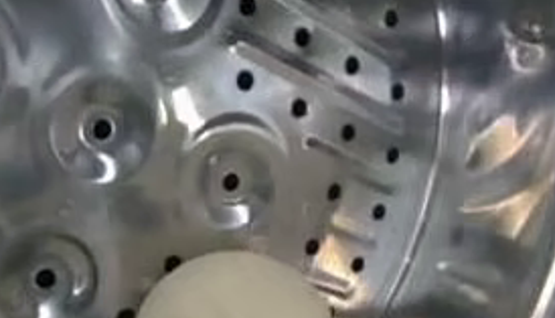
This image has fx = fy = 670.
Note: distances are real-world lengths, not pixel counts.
### Please give distance of the spot at pixel (327, 221) from the spot at pixel (487, 86). Roughly is fine. Tell me briefly.
roughly 0.08m

### Which object has the greater depth, the spot at pixel (367, 286) or the spot at pixel (35, 120)? Tell me briefly.
It's the spot at pixel (367, 286).

### Distance of the spot at pixel (268, 126) from camera < 0.44m?
yes

### In this image, is the spot at pixel (487, 86) over 0.44m away from the camera?
no

### I need the actual distance from the spot at pixel (367, 286) to the spot at pixel (442, 201), not the on-screen one. Roughly is fine. Tell me briefly.
Best guess: 0.04m.

### Camera distance of the spot at pixel (521, 116)? Roughly is fine. Tell me briefly.
Around 0.25m.

### Quick one: depth of the spot at pixel (442, 201)? Roughly is fine. Tell me briefly.
About 0.27m.

### How far into the scene is the spot at pixel (327, 221), counting from the camera? Roughly is fine. Tell me briefly.
Approximately 0.26m.

